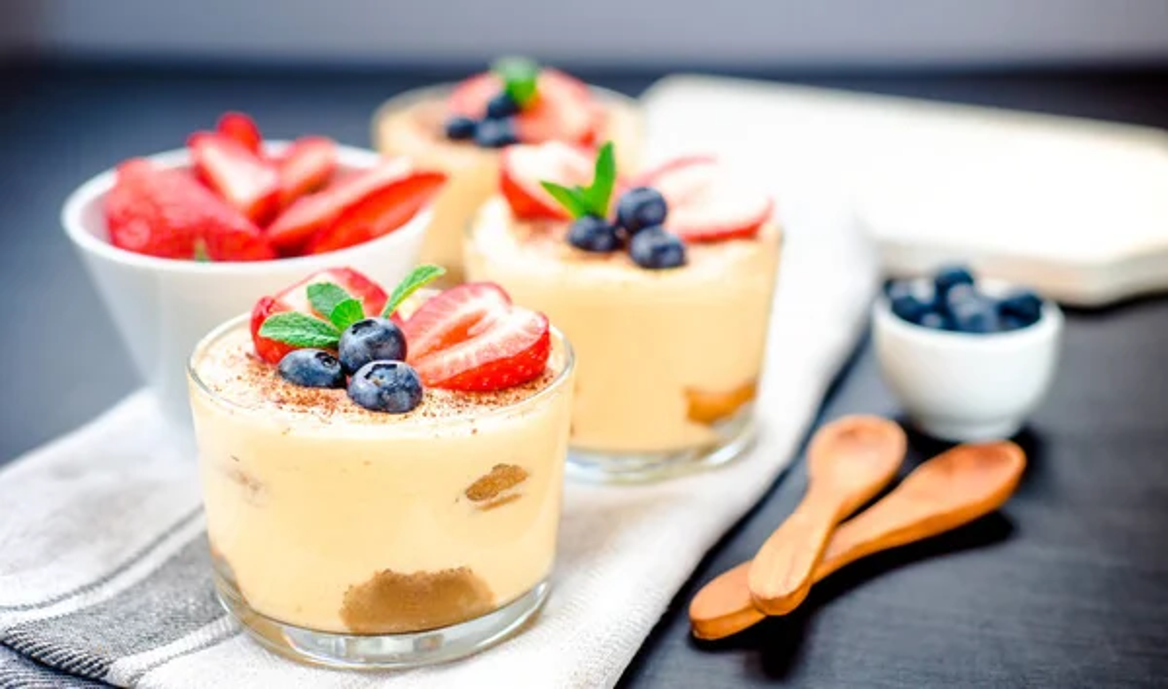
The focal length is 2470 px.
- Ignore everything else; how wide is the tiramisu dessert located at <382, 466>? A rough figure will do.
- Close to 3 in.
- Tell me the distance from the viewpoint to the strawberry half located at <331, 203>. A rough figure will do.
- Close to 26 in.
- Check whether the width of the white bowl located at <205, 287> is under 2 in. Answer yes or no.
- No.
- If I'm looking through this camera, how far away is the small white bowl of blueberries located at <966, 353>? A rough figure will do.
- It's about 26 in away.
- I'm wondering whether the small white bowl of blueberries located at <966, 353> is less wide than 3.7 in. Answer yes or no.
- Yes.
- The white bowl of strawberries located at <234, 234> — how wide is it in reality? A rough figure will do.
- My estimate is 4 in.
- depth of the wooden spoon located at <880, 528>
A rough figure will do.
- Its depth is about 24 in.
